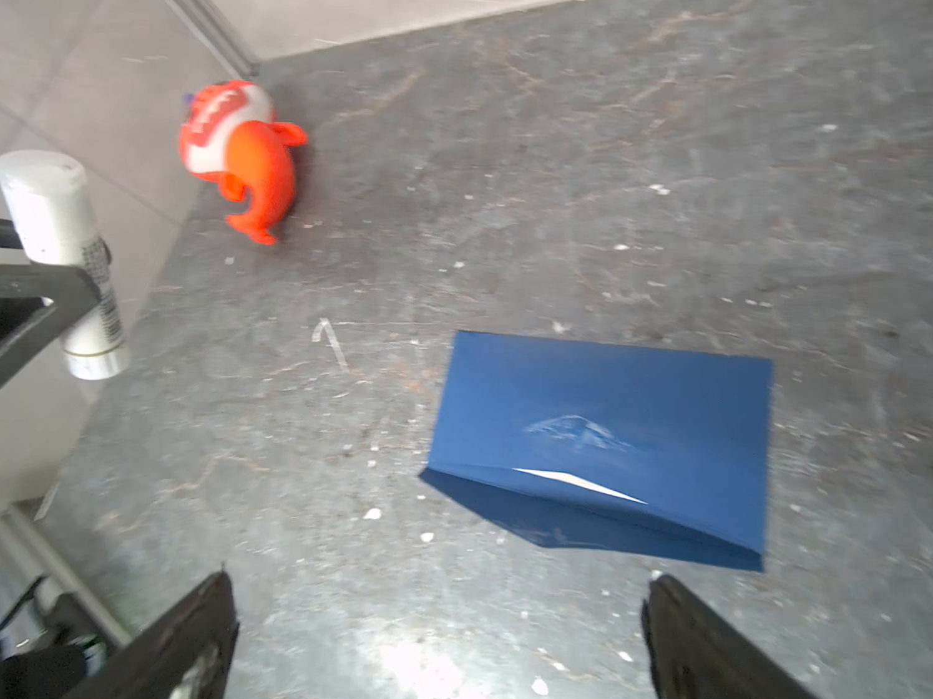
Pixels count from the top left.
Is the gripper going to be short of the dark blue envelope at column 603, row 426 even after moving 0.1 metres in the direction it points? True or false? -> True
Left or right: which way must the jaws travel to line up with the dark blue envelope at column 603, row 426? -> right
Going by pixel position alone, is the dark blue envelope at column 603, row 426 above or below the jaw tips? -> Above
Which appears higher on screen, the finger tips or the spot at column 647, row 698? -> The finger tips
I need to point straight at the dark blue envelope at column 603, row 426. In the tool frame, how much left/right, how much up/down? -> 0.114 metres to the right / 0.085 metres down
